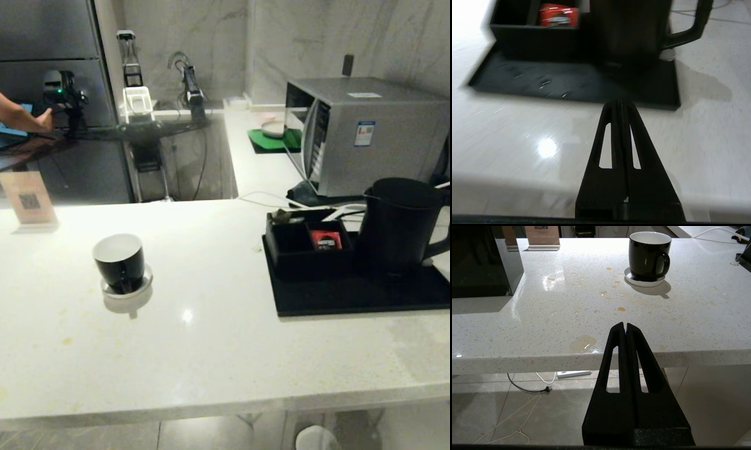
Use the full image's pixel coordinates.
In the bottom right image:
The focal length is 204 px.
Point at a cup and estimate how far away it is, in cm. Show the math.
Location: (648, 255)
Edges: (629, 255), (669, 257)
Apparent size = √((669 - 629)² + (257 - 255)²) = 40 px
Physical size ≈ 9.0 cm
Distance = focal length · physical size / apparent size = 204 · 9.0 / 40 = 45.9 cm
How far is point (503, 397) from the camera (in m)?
1.222
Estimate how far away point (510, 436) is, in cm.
105.2
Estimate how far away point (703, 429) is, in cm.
85.5
